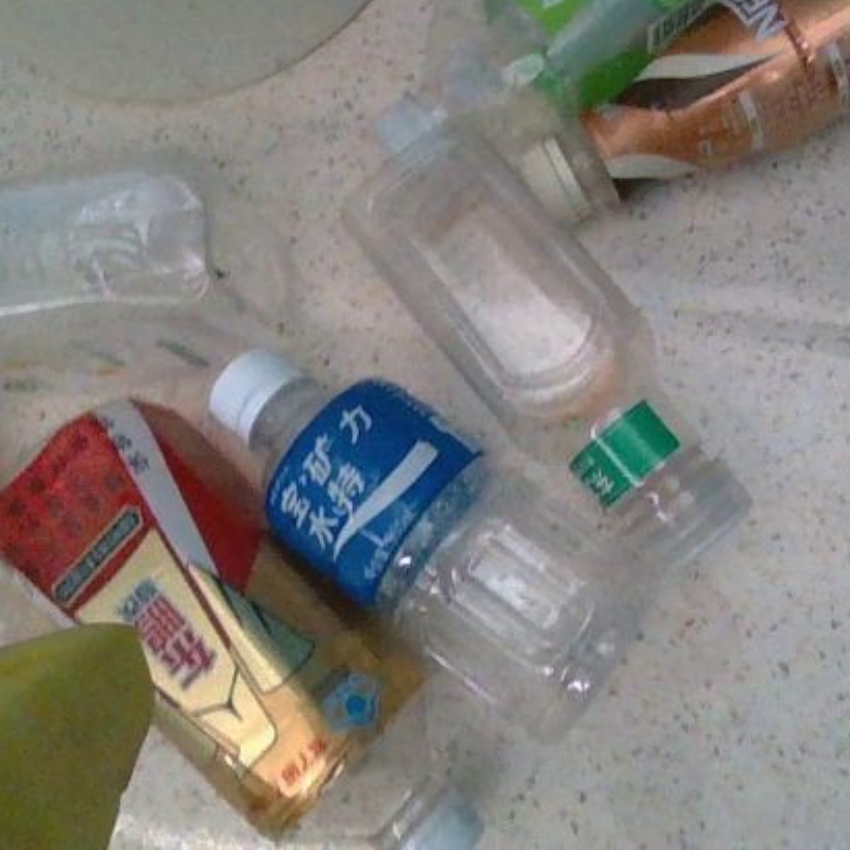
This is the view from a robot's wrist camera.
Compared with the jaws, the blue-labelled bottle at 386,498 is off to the left.
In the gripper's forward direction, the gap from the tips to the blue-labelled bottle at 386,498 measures 0.129 m.
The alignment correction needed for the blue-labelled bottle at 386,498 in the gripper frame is 0.045 m to the left and 0.070 m down.
